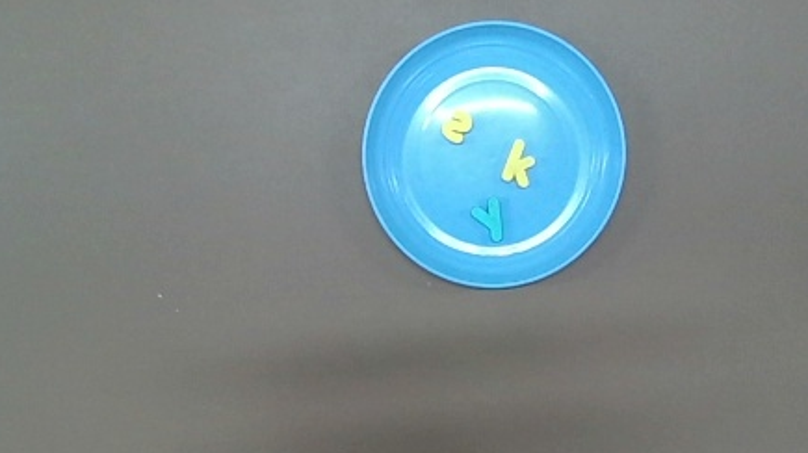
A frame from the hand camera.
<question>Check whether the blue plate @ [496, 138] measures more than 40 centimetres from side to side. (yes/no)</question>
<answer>No</answer>
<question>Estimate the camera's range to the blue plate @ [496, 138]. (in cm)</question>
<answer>55.5 centimetres</answer>
